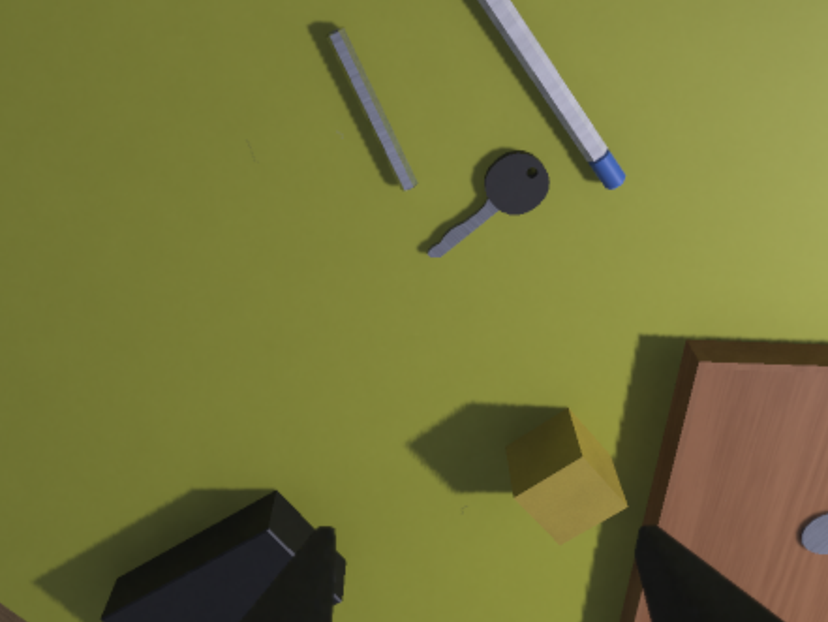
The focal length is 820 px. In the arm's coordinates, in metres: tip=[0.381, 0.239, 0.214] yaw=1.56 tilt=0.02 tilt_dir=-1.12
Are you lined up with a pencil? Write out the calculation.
Pencil: pixel (507, 21)
Where the gripper would land: (444, 161)
Gap right in the picture ≈ 0.017 m
Gap up in the picture ≈ 0.048 m
Picture right, in the arm's axes = (cos(yaw), sin(yaw)) = (cos(1.56), sin(1.56)) = (0.011, 1.000)
Picture up, in the arm's axes = (-sin(yaw), cos(yaw)) = (-1.000, 0.011)
Move = gap right * picture right + gap up * picture up = 0.017 * (0.011, 1.000) + 0.048 * (-1.000, 0.011) = (-0.048, 0.018) m
Goal = tip + move = (0.381, 0.239) + (-0.048, 0.018) = (0.333, 0.257) m
Length of the move = sqrt((-0.048)^2 + 0.018^2) = 0.051 m
Lined up (within 0.02 m)? 0.051 >= 0.02, so no
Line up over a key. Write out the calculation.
Key: pixel (502, 196)
Where the gripper would land: (444, 161)
Gap right in the picture ≈ 0.021 m
Gap up in the picture ≈ -0.011 m
Picture right, in the arm's axes = (cos(yaw), sin(yaw)) = (cos(1.56), sin(1.56)) = (0.011, 1.000)
Picture up, in the arm's axes = (-sin(yaw), cos(yaw)) = (-1.000, 0.011)
Move = gap right * picture right + gap up * picture up = 0.021 * (0.011, 1.000) + (-0.011) * (-1.000, 0.011) = (0.011, 0.021) m
Goal = tip + move = (0.381, 0.239) + (0.011, 0.021) = (0.392, 0.260) m
Length of the move = sqrt(0.011^2 + 0.021^2) = 0.024 m
Lined up before the move (within 0.02 m)? 0.024 >= 0.02, so no
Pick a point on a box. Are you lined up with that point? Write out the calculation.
Box: pixel (207, 585)
Where the gripper would land: (444, 161)
Gap right in the picture ≈ -0.095 m
Gap up in the picture ≈ -0.182 m
Picture right, in the arm's axes = (cos(yaw), sin(yaw)) = (cos(1.56), sin(1.56)) = (0.011, 1.000)
Picture up, in the arm's axes = (-sin(yaw), cos(yaw)) = (-1.000, 0.011)
Move = gap right * picture right + gap up * picture up = -0.095 * (0.011, 1.000) + (-0.182) * (-1.000, 0.011) = (0.181, -0.097) m
Goal = tip + move = (0.381, 0.239) + (0.181, -0.097) = (0.562, 0.142) m
Length of the move = sqrt(0.181^2 + (-0.097)^2) = 0.205 m
Lined up (within 0.02 m)? 0.205 >= 0.02, so no
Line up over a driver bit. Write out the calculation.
Driver bit: pixel (370, 108)
Where the gripper would land: (444, 161)
Gap right in the picture ≈ -0.025 m
Gap up in the picture ≈ 0.020 m
Picture right, in the arm's axes = (cos(yaw), sin(yaw)) = (cos(1.56), sin(1.56)) = (0.011, 1.000)
Picture up, in the arm's axes = (-sin(yaw), cos(yaw)) = (-1.000, 0.011)
Move = gap right * picture right + gap up * picture up = -0.025 * (0.011, 1.000) + 0.020 * (-1.000, 0.011) = (-0.020, -0.025) m
Goal = tip + move = (0.381, 0.239) + (-0.020, -0.025) = (0.361, 0.214) m
Length of the move = sqrt((-0.020)^2 + (-0.025)^2) = 0.032 m
Lined up before the move (within 0.02 m)? 0.032 >= 0.02, so no
